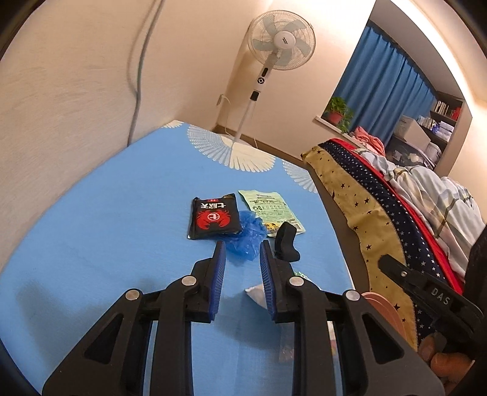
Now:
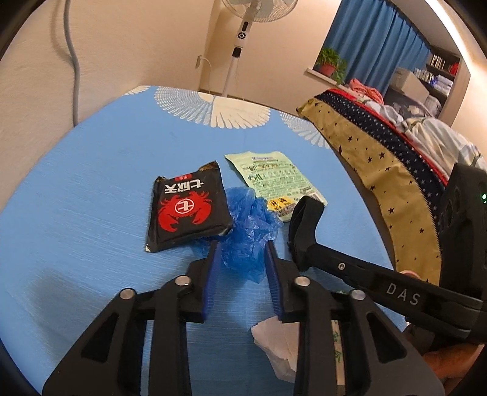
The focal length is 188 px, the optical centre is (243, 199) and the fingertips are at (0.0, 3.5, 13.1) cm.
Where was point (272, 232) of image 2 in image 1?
[263, 236]
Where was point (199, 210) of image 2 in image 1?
[222, 220]
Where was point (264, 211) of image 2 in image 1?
[260, 225]
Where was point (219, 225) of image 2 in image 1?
[234, 228]
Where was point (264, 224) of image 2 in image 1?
[260, 230]
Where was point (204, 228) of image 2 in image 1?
[225, 229]
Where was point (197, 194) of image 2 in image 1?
[222, 211]
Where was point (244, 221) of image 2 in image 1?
[248, 229]
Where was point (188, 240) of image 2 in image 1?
[215, 234]
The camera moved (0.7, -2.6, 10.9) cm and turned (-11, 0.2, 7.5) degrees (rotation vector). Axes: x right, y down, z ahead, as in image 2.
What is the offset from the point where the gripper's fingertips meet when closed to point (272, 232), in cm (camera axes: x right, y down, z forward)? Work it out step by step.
Same point in image 1: (263, 236)
Lens distortion: small
With the camera's turn undone = (263, 236) rotated by (11, -0.2, -7.5) degrees = (264, 197)
Shift in y = 197 - 232 = -35 px
Pixels from centre = 197 - 199 = -2 px
Depth = (focal length · move down - pixels from centre · move ahead) / shift = (188 · (-2.6) - (-2) · 10.9) / (-35) = (-488.8 - (-21.8)) / (-35) = -467 / (-35) = 13.3 cm
Right of the camera = (x - centre x) · depth / focal length = (272 - 243) · 13.3 / 188 = 2.1 cm
Down from the camera = (y - centre y) · depth / focal length = (232 - 199) · 13.3 / 188 = 2.3 cm
From the fingertips = (right, down, depth) - fingertips = (2.1, 2.3, 13.3) - (0.0, 3.5, 13.1) = (2.1, -1.2, 0.2) cm
Between the fingers? maybe
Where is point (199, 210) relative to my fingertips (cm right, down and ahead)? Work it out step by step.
Same point in image 1: (222, 220)
Lens distortion: small
With the camera's turn undone = (222, 220) rotated by (11, -0.2, -7.5) degrees = (222, 186)
Shift in y = 186 - 210 = -24 px
Pixels from centre = 186 - 199 = -13 px
Depth = (focal length · move down - pixels from centre · move ahead) / shift = (188 · (-2.6) - (-13) · 10.9) / (-24) = (-488.8 - (-141.7)) / (-24) = -347.1 / (-24) = 14.5 cm
Right of the camera = (x - centre x) · depth / focal length = (199 - 243) · 14.5 / 188 = -3.4 cm
Down from the camera = (y - centre y) · depth / focal length = (210 - 199) · 14.5 / 188 = 0.8 cm
From the fingertips = (right, down, depth) - fingertips = (-3.4, 0.8, 14.5) - (0.0, 3.5, 13.1) = (-3.4, -2.7, 1.4) cm
Between the fingers? no
